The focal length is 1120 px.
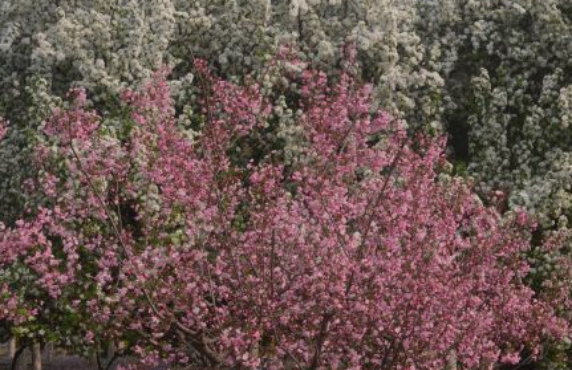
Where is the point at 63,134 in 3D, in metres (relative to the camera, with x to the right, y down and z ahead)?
(-3.00, -0.68, 15.34)

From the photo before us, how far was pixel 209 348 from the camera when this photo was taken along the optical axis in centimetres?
1537

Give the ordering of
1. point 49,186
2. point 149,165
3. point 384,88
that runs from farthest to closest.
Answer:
point 384,88 > point 149,165 > point 49,186

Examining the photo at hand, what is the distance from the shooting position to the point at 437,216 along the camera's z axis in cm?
1677

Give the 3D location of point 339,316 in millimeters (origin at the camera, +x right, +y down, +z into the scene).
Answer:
(694, 1722, 14591)

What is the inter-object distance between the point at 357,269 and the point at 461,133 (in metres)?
22.0

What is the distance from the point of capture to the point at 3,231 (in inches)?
702

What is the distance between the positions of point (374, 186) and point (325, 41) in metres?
16.0

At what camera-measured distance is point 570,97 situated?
30.6 metres

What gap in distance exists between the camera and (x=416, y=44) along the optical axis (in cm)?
3261

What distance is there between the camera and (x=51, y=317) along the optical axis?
107 feet

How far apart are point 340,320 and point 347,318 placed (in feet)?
0.30

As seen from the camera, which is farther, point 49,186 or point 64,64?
point 64,64

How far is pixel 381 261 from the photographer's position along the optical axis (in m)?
14.3

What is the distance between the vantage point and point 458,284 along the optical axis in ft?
53.6

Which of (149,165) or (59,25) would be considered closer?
(149,165)

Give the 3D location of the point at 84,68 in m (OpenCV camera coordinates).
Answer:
(-5.74, -3.32, 32.50)

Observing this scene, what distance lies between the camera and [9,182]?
111 feet

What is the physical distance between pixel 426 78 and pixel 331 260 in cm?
1858

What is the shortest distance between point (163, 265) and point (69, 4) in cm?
2045

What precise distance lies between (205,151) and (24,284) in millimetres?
17423

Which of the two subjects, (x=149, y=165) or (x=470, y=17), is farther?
(x=470, y=17)

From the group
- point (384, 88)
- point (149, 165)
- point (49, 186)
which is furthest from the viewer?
point (384, 88)
